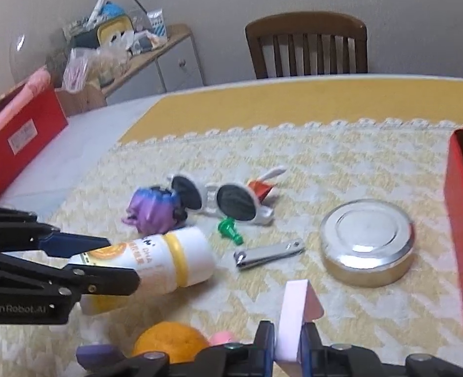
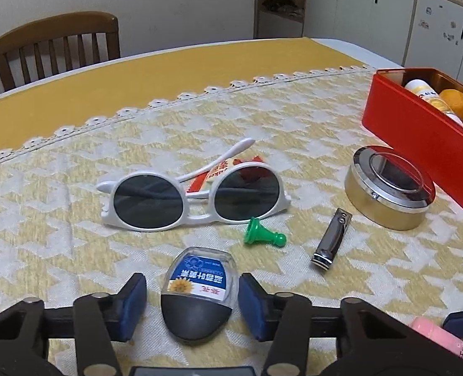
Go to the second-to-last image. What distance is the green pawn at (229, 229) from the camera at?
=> Estimated at 0.326 m.
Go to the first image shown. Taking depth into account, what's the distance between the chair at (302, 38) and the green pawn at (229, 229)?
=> About 1.012 m apart.
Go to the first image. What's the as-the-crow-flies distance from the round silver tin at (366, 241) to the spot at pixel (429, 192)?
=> That's roughly 0.113 m.
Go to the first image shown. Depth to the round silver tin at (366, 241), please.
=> 0.253 m from the camera.
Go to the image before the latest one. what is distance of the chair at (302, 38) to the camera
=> Estimated at 1.150 m.
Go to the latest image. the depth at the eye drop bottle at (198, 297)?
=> About 0.145 m from the camera.
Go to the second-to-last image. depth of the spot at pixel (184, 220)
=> Close to 0.369 m.
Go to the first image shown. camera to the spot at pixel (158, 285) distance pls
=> Its depth is about 0.251 m.
